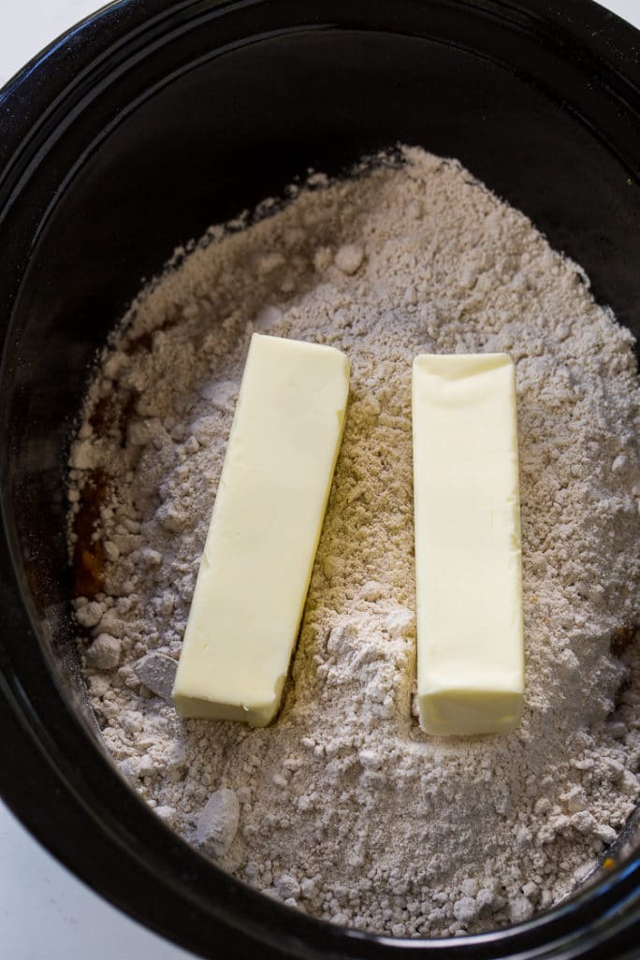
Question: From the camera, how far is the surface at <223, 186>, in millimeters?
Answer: 500 millimeters

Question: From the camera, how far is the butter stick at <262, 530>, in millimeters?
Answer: 437 millimeters

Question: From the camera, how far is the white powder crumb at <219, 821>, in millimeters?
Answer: 412 millimeters

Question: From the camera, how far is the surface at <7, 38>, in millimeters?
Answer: 526 millimeters

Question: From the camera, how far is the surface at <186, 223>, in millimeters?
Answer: 500 millimeters

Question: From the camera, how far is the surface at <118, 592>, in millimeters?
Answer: 462 millimeters

